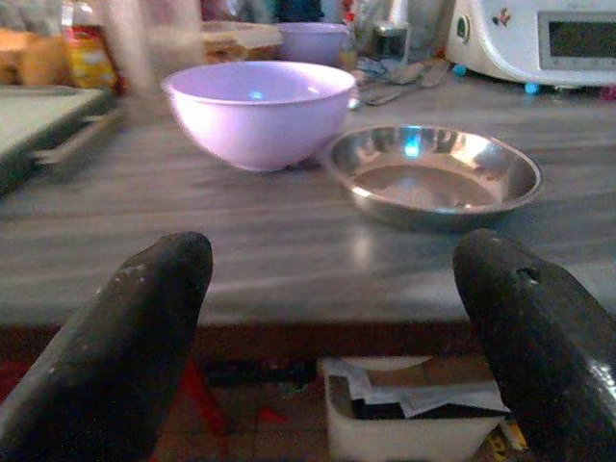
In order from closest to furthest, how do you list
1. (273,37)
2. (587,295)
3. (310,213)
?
(587,295)
(310,213)
(273,37)

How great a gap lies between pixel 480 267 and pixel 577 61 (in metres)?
0.59

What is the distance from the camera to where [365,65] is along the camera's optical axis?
62.2 centimetres

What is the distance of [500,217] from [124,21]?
406 mm

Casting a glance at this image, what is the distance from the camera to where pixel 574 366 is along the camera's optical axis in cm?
5.7

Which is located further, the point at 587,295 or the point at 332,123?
the point at 332,123

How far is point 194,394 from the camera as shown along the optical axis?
30.05 inches

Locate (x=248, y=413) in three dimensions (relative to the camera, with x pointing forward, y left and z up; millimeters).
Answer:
(876, 143, -413)

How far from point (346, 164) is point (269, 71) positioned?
0.13 metres

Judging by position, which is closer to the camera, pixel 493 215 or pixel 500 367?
pixel 500 367

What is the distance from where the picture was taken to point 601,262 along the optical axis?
0.23 meters

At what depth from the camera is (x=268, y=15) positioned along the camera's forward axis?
28.83 inches

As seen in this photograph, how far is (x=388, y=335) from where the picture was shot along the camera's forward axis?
19.6 cm

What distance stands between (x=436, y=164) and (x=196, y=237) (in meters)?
0.25

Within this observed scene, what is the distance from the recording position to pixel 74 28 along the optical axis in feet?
1.50

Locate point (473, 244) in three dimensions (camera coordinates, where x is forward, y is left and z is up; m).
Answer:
(0.093, -0.038, -0.004)

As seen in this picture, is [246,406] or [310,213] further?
[246,406]

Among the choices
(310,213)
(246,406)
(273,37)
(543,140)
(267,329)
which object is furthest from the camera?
(246,406)

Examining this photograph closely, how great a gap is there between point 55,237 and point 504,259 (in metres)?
0.25

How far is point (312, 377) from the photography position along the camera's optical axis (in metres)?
0.92

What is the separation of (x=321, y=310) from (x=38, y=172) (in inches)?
10.23

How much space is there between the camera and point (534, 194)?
0.22m

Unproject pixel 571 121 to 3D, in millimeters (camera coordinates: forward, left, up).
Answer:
(447, -296, 124)
